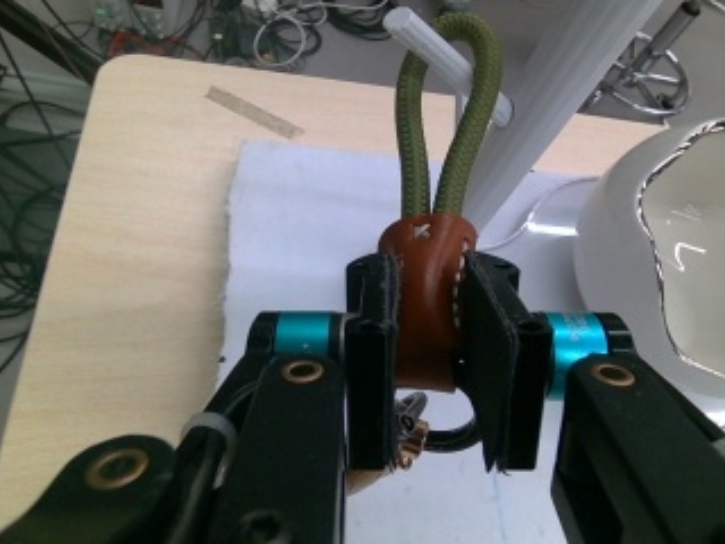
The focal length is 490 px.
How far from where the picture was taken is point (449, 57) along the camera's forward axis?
10.7 centimetres

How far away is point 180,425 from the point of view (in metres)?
0.236

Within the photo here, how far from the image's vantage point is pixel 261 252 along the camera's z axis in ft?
0.870

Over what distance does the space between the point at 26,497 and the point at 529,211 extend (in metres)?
0.294

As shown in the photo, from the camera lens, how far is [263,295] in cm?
25.5

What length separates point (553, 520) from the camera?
9.16 inches

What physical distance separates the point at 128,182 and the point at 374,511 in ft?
0.734

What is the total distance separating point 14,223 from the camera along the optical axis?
85.6 centimetres

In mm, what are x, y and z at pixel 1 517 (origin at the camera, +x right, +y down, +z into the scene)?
(-149, 102, 208)

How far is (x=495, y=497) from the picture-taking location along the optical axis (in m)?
0.232

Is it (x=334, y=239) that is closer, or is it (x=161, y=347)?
(x=161, y=347)

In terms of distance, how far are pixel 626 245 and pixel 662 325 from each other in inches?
1.45

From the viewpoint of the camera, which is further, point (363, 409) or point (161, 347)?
point (161, 347)

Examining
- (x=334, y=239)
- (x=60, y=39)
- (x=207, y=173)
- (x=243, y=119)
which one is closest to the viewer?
(x=334, y=239)

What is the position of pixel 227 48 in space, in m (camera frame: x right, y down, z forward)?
(-0.319, -0.531, 1.176)

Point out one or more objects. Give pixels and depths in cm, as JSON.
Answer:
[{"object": "white peg", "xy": [433, 60], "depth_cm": 10.5}]

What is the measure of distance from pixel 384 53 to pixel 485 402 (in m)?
1.375

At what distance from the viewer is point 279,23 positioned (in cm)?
125.4
